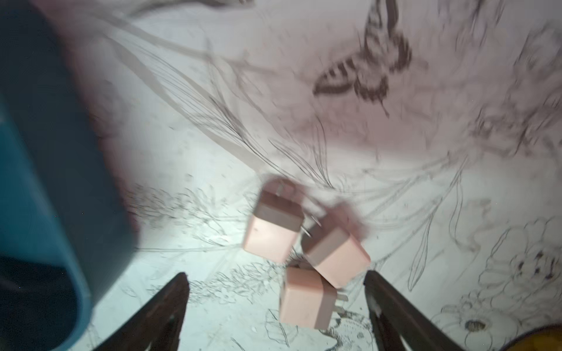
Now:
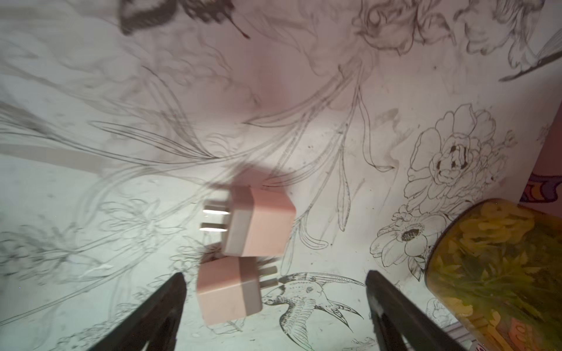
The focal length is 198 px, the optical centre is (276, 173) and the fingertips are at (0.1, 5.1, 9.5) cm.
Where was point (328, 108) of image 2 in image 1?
[430, 181]
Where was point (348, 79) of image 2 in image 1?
[453, 163]
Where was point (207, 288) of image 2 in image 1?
[295, 287]
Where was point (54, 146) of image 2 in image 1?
[243, 146]
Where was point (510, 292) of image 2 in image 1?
out of view
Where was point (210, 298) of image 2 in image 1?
[295, 297]
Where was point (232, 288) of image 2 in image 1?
[315, 296]
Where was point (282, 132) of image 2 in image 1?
[387, 186]
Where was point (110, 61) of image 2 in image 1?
[298, 107]
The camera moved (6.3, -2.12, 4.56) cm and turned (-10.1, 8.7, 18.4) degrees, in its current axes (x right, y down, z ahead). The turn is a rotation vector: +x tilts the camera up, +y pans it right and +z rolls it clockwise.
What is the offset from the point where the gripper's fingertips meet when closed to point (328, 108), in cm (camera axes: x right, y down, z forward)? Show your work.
Match in image 1: (430, 181)
Lens distortion: small
Without the rotation = (430, 181) rotated by (10.1, -8.7, -18.4) degrees = (380, 106)
Disparity in x = 380 - 328 = 52 px
Pixels from centre = 380 - 276 = 104 px
Depth = (focal length * move right - pixels from centre * move ahead) / disparity = (198 * 6.3 - 104 * 4.56) / 52 = (1247.4 - 474.24) / 52 = 773.16 / 52 = 14.9 cm
Right of the camera: about 3.9 cm
Down from the camera: about -4.5 cm
Offset = (right, down, depth) - fingertips = (3.9, -4.5, 14.9) - (0.1, 5.1, 9.5) = (3.8, -9.6, 5.4) cm
Between the fingers? no
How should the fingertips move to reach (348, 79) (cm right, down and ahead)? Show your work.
Match in image 1: (453, 163)
Lens distortion: small
Without the rotation = (453, 163) rotated by (10.1, -8.7, -18.4) degrees = (396, 83)
Disparity in x = 396 - 348 = 48 px
Pixels from centre = 396 - 276 = 120 px
Depth = (focal length * move right - pixels from centre * move ahead) / disparity = (198 * 6.3 - 120 * 4.56) / 48 = (1247.4 - 547.2) / 48 = 700.2 / 48 = 14.6 cm
Right of the camera: about 5.3 cm
Down from the camera: about -6.4 cm
Offset = (right, down, depth) - fingertips = (5.3, -6.4, 14.6) - (0.1, 5.1, 9.5) = (5.2, -11.5, 5.1) cm
Between the fingers? no
